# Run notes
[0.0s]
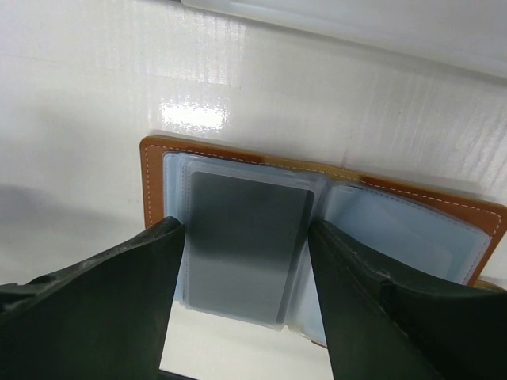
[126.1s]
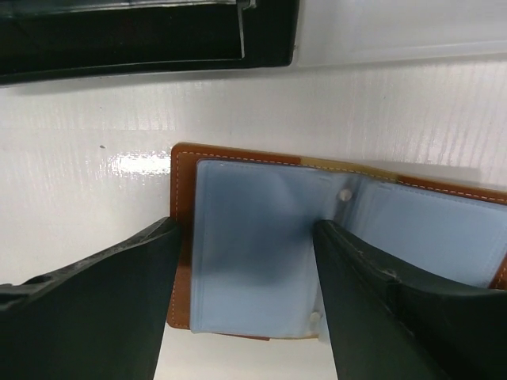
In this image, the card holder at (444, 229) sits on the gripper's right.
